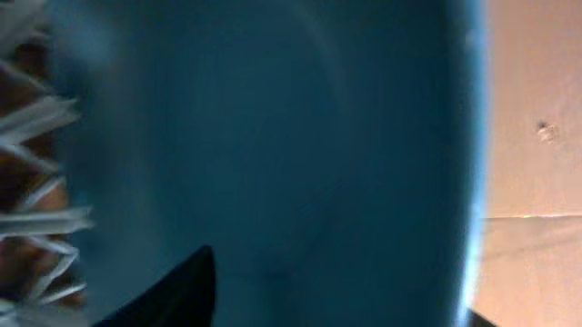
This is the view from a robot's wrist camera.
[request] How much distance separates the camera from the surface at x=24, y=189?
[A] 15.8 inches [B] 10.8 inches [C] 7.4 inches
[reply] [C]
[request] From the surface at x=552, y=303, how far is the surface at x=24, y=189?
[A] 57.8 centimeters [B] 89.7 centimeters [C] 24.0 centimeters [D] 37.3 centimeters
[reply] [A]
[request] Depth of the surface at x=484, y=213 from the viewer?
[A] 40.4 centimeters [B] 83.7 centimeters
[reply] [A]
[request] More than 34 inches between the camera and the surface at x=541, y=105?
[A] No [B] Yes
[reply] [A]
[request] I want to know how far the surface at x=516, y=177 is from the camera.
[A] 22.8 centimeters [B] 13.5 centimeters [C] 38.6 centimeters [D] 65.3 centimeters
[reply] [C]
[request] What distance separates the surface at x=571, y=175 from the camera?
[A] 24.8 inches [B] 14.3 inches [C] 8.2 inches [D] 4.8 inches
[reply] [B]
